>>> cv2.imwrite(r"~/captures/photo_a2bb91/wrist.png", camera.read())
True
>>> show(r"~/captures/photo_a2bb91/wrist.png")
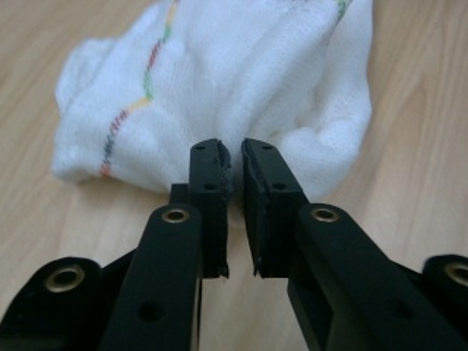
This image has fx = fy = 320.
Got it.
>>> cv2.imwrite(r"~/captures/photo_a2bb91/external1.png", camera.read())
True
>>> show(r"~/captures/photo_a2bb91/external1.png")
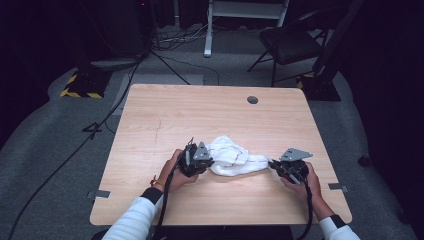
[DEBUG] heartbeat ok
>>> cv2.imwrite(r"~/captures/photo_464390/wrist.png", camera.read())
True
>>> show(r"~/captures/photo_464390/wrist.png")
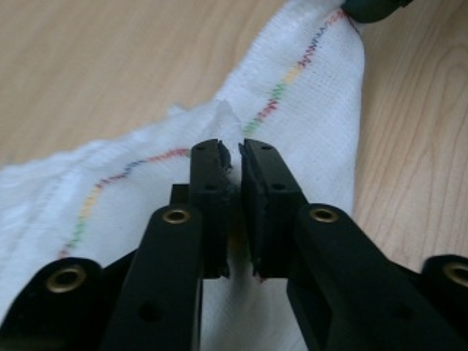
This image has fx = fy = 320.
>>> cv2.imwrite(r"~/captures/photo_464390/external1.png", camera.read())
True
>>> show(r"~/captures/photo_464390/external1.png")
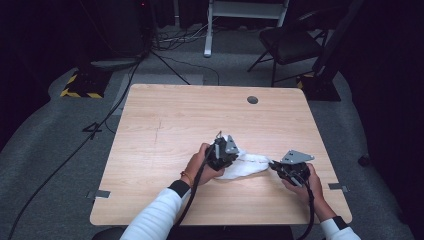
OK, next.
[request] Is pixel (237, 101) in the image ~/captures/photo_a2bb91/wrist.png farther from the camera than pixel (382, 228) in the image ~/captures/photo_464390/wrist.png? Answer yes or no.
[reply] no
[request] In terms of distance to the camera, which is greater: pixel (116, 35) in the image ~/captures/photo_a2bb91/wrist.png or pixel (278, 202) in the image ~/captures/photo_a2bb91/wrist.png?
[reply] pixel (116, 35) in the image ~/captures/photo_a2bb91/wrist.png
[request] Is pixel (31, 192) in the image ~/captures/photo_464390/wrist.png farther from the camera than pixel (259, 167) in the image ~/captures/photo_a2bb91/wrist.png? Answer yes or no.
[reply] yes
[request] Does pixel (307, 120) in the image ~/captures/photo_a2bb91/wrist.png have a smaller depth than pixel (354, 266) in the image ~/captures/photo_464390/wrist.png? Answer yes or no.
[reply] no
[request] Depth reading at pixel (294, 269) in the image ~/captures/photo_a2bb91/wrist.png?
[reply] 8.4 centimetres
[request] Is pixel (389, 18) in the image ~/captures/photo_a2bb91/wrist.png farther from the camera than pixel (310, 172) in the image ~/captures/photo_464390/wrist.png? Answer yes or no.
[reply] yes
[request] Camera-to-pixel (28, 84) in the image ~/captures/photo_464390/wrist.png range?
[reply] 18.8 centimetres
